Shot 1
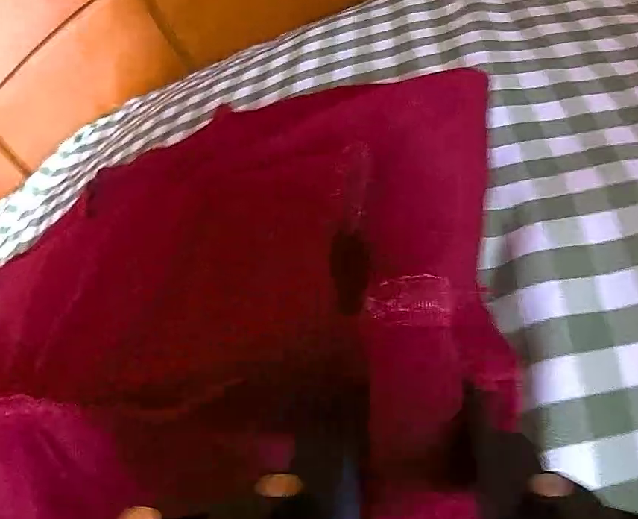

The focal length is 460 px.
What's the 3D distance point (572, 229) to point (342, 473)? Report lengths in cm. 12.6 cm.
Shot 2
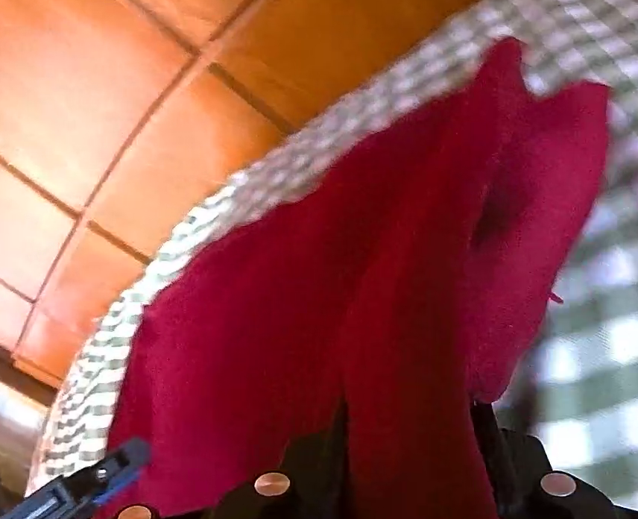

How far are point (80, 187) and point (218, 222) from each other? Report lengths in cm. 32.2 cm.
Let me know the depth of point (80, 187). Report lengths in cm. 68.4 cm.
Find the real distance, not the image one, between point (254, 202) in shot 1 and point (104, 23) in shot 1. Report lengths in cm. 44.8 cm.
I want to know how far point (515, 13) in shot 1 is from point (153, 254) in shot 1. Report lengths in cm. 27.7 cm.
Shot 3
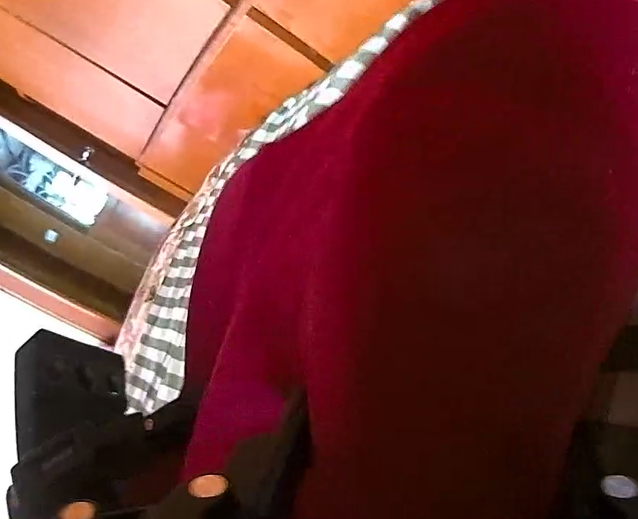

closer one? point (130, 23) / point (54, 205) Point (130, 23).
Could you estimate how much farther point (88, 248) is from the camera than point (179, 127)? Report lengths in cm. 262.8 cm.
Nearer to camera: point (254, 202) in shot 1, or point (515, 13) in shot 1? Point (254, 202) in shot 1.
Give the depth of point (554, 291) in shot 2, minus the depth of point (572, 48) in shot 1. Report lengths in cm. -7.3 cm.
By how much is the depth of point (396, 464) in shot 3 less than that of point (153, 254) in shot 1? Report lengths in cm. 15.1 cm.
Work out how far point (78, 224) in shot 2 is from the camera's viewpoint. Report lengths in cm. 75.0 cm.
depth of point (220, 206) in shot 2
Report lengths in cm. 57.3 cm.
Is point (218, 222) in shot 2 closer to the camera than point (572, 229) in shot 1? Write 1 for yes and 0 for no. 0
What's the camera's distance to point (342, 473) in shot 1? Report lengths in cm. 7.8 cm.
